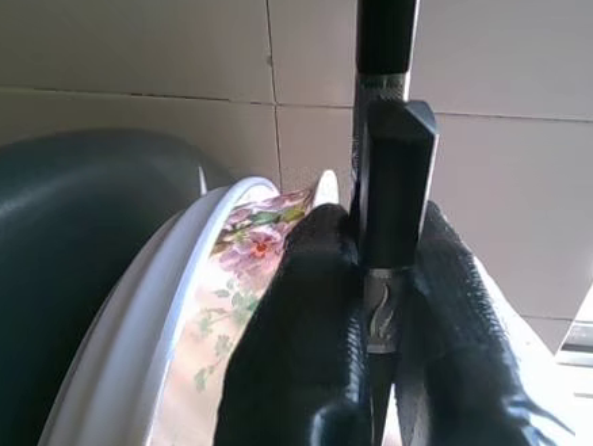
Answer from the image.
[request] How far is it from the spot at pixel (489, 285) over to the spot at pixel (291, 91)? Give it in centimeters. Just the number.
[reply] 30.5
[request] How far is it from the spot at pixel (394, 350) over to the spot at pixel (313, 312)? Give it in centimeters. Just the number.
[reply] 2.1
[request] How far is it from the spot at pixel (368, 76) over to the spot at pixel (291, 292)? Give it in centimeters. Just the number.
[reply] 3.2
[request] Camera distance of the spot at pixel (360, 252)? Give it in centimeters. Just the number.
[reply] 7.5
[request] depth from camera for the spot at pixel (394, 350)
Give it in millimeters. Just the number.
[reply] 82
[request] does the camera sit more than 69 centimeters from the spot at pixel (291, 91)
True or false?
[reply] false
